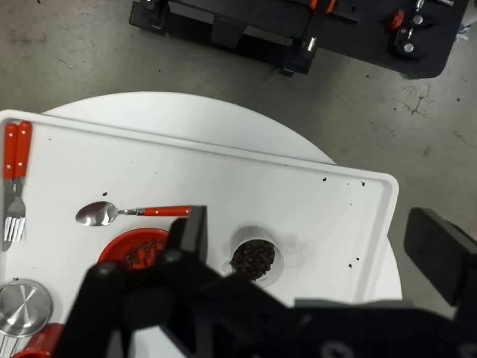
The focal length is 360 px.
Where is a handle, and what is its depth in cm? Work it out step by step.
Pixel: (25, 127)
Endpoints: (21, 176), (25, 121)
Size in the image = √((25 − 21)² + (176 − 121)²) = 55 px
Actual size ≈ 8.9 cm
Depth = focal length × actual size ÷ size in the image = 360 × 8.9 ÷ 55 = 58.3 cm
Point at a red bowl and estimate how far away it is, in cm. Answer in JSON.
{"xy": [116, 252], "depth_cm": 61.0}
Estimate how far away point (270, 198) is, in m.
0.617
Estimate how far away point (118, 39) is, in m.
1.308
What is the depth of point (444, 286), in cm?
13.4
